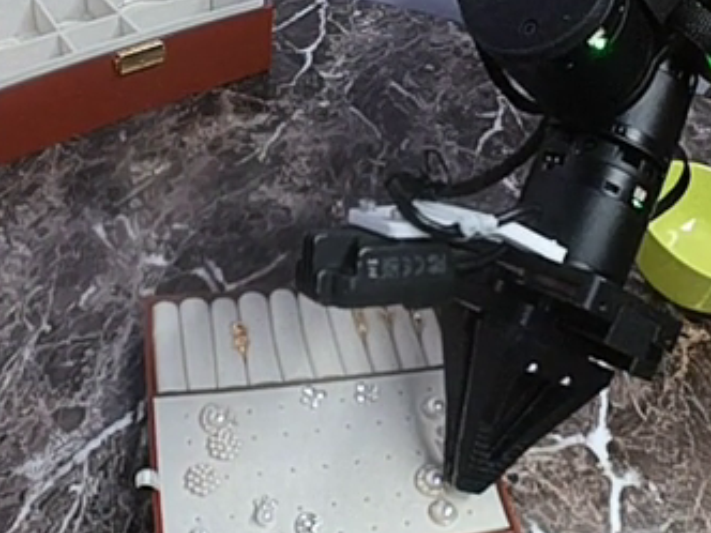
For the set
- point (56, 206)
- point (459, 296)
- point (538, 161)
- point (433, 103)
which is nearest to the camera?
point (459, 296)

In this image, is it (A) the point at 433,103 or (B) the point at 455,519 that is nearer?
(B) the point at 455,519

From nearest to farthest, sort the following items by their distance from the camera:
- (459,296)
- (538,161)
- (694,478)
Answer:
(459,296), (538,161), (694,478)

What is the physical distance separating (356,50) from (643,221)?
38.5cm

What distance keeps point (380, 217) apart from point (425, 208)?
17 mm

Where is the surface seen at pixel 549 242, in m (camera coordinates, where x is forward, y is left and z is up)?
(0.265, -0.071, 0.008)

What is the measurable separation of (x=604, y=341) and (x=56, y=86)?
1.244 feet

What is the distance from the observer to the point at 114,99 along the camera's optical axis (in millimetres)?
493

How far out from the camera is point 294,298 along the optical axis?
1.259 feet

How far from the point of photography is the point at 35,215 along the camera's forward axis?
1.420 ft

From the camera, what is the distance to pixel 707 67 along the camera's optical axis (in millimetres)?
267

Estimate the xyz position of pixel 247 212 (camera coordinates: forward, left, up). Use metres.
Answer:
(0.455, 0.067, 0.033)

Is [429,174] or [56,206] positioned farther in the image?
[429,174]

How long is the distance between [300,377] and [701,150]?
1.335 ft

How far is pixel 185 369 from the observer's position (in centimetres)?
34.3

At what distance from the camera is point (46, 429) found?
1.095 ft

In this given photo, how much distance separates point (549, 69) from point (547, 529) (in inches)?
8.46

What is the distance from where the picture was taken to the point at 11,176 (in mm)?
454

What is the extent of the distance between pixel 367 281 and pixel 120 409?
172 mm

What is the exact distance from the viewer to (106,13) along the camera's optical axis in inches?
22.40

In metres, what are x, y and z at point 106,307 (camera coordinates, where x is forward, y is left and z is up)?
(0.391, 0.138, -0.023)

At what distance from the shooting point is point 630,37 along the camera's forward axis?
0.770 ft

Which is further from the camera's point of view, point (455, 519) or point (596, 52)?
point (455, 519)
